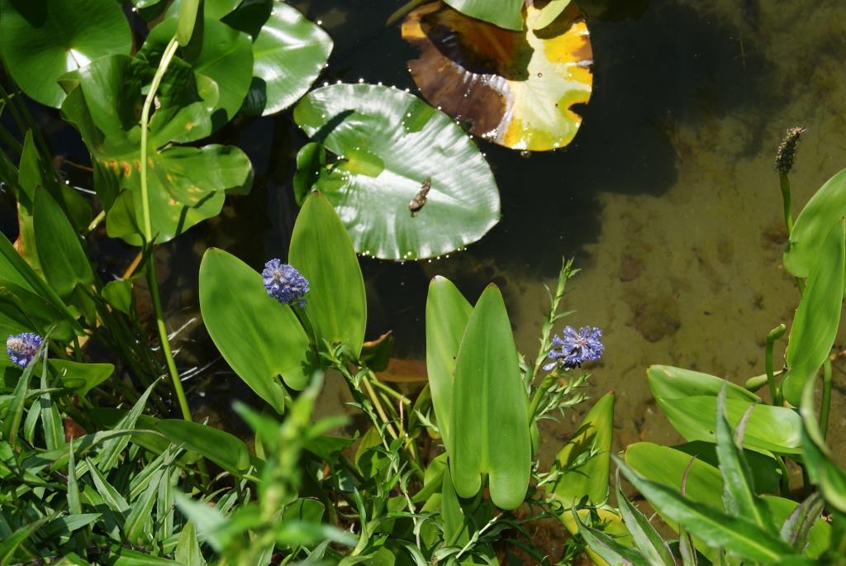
Input: How far does the camera sit from the green plant stem at pixel (149, 230)?
Output: Roughly 35.5 in.
Input: Which has more distance from the camera: the lance-shaped green leaf at pixel (490, 408) or the green lily pad at pixel (398, 172)?
Output: The green lily pad is further.
Input: The spot at pixel (368, 153) is how far from the camera?
Output: 41.3 in from the camera.
Input: How far is the spot at pixel (811, 59) from me, looking through this camera?
Output: The spot at pixel (811, 59) sits about 45.1 in away.
Input: Next: the spot at pixel (274, 383) or the spot at pixel (683, 82), which is closer to the camera?
Output: It looks like the spot at pixel (274, 383) is nearer.
